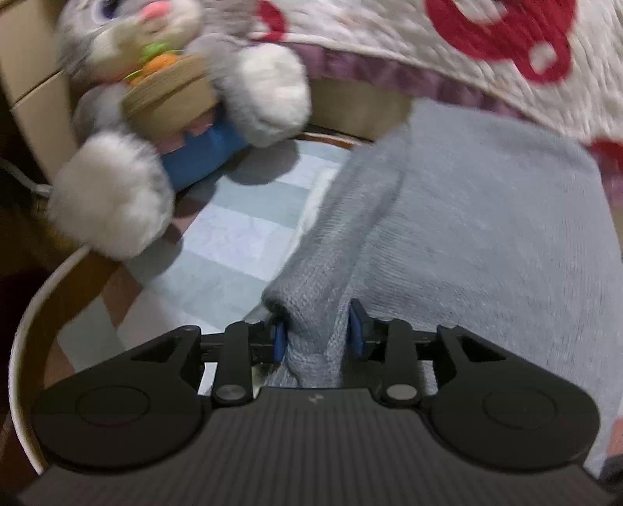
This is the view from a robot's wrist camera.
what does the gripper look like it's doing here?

handling or folding some fabric

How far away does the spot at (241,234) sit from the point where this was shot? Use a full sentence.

The camera sees the spot at (241,234) at a depth of 332 millimeters.

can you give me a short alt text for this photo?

a black gripper pinches a grey knit cloth near a fluffy stuffed toy.

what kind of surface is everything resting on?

a light surface with a pale checked pattern and a curved, raised rim.

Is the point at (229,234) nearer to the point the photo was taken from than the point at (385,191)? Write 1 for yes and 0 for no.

0

